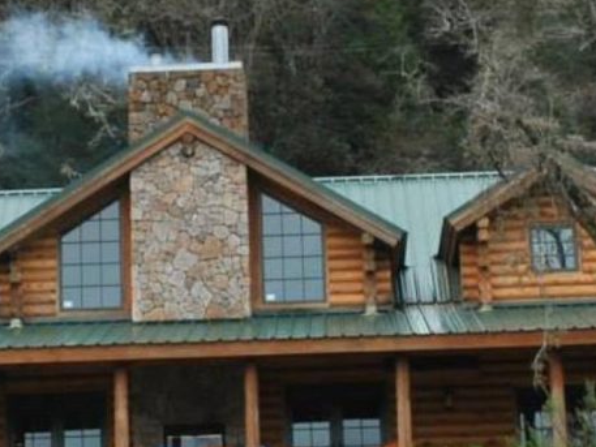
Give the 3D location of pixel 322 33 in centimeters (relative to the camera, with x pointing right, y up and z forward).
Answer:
(65, 501, 5083)

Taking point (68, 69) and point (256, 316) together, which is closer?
point (256, 316)

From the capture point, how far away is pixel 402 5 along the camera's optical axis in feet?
179

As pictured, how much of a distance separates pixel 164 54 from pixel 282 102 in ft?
10.7

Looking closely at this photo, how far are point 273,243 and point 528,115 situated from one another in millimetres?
5289

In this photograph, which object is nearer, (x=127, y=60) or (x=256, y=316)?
(x=256, y=316)

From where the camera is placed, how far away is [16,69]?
4912 centimetres

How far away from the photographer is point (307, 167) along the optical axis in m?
49.4

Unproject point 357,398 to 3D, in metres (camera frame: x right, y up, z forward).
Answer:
(0.87, -2.54, 28.04)

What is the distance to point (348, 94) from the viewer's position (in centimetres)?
5061

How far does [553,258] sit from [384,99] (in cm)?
2450

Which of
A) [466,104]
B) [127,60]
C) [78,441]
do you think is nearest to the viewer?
[466,104]

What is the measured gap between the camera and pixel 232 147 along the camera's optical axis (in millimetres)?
27153

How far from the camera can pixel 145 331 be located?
26380 millimetres

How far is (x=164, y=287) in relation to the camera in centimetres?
2697

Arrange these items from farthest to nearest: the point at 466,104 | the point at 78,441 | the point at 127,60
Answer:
the point at 127,60 → the point at 78,441 → the point at 466,104

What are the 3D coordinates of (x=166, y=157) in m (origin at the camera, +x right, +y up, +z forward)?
(-1.86, 0.94, 27.24)

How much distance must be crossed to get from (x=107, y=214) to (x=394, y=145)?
22.5 metres

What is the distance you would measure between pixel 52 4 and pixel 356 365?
81.6 ft

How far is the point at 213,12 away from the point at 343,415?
23033mm

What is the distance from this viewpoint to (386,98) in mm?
51390

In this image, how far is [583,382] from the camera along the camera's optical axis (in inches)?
1079

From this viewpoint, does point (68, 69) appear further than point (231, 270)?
Yes
